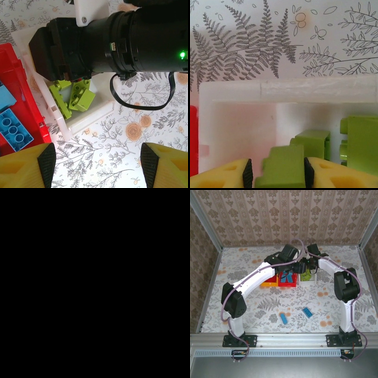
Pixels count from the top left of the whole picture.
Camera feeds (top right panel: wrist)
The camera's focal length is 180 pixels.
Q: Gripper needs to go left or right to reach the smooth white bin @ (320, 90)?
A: Should be right.
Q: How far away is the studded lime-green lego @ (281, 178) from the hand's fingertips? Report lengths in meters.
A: Something like 0.014 meters.
